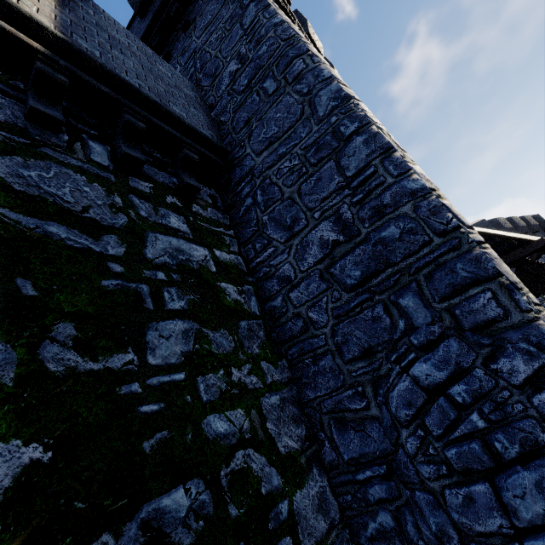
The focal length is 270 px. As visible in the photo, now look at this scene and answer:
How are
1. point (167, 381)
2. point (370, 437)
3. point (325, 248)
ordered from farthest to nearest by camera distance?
1. point (325, 248)
2. point (370, 437)
3. point (167, 381)

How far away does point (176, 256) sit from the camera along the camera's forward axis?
12.0 ft

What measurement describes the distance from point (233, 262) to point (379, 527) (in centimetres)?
388

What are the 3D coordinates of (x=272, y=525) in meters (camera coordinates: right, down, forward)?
(0.00, 2.40, 2.58)

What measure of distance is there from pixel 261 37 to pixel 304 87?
2.14 meters

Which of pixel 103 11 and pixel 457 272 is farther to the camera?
pixel 103 11

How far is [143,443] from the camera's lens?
218 cm

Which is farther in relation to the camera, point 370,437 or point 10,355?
point 370,437

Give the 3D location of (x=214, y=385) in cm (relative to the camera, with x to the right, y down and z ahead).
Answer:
(-64, 123, 297)

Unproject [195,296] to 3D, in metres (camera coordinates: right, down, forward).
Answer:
(-0.99, 0.31, 3.50)

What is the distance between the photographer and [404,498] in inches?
117

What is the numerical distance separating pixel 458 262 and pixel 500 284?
430 millimetres

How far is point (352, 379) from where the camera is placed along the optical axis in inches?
138

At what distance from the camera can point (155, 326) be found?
2.83 metres

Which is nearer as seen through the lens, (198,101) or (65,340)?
(65,340)

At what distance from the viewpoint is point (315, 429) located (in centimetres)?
371

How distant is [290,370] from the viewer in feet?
13.4

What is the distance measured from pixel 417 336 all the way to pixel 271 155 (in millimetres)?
3875

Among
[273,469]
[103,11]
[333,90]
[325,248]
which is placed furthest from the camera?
[103,11]

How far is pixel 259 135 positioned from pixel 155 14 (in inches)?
269

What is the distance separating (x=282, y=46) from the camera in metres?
5.33

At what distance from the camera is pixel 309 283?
13.5 ft

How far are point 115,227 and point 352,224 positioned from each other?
3033mm
